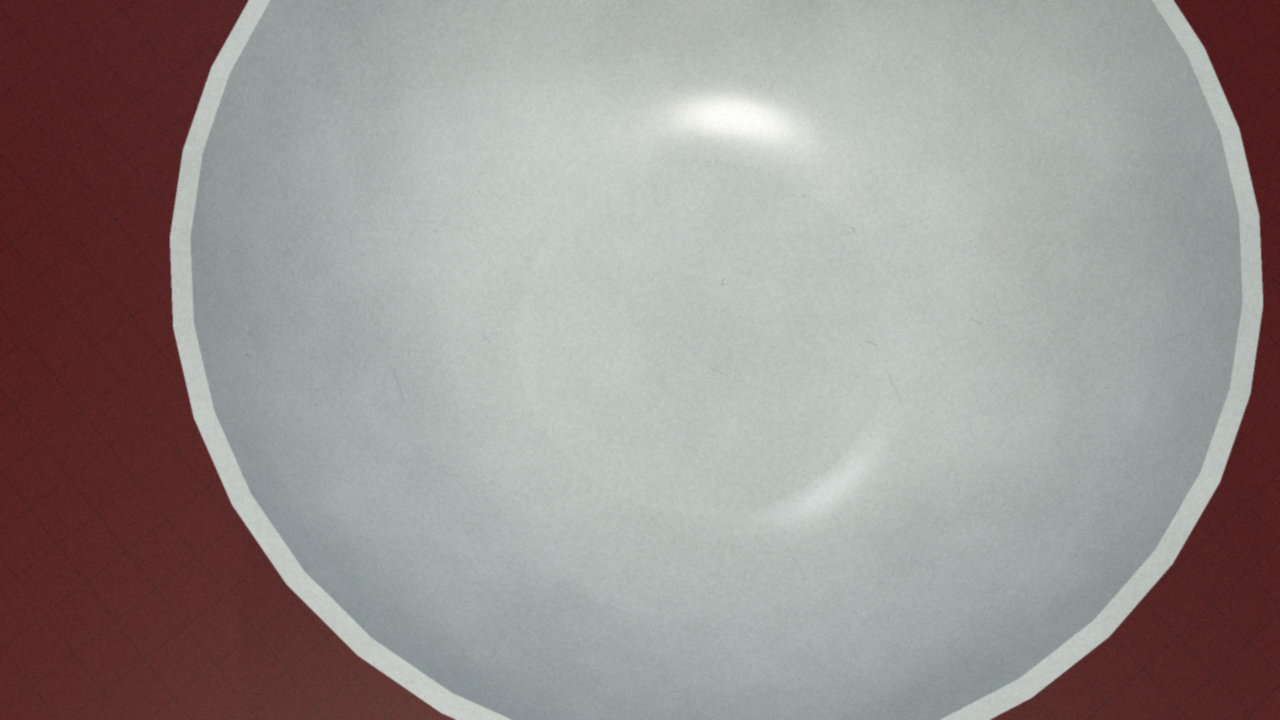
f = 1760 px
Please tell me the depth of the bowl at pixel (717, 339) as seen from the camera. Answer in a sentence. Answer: The bowl at pixel (717, 339) has a depth from the camera of 30.7 centimetres.
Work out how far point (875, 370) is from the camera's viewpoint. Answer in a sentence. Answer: In this image, the depth of point (875, 370) is roughly 30.5 centimetres.
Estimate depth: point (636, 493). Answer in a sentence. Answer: Looking through the camera, point (636, 493) is about 29.8 centimetres away.
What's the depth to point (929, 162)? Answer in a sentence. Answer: From where the picture was taken, point (929, 162) is about 30.9 centimetres away.
